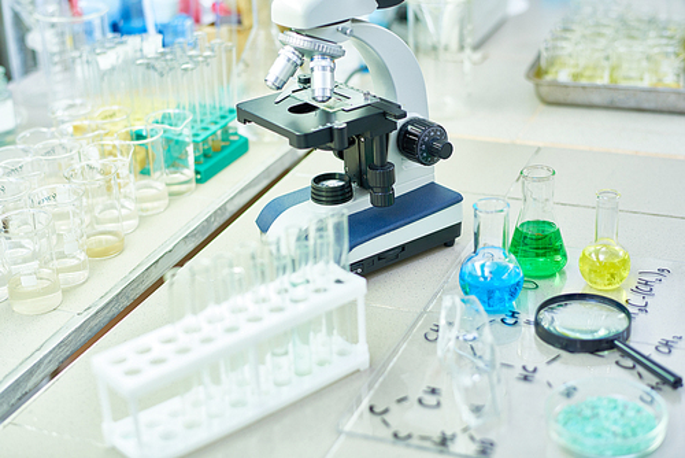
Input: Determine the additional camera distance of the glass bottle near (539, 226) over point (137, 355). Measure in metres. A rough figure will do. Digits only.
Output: 0.18
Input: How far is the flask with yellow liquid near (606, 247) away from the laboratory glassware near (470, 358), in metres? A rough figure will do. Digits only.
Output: 0.17
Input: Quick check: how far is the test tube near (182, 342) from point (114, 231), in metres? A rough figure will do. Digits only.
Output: 0.28
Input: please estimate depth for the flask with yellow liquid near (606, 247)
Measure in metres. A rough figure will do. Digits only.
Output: 1.07
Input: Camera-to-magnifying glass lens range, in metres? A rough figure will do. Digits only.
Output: 1.03
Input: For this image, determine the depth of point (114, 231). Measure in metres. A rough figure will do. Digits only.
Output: 1.17
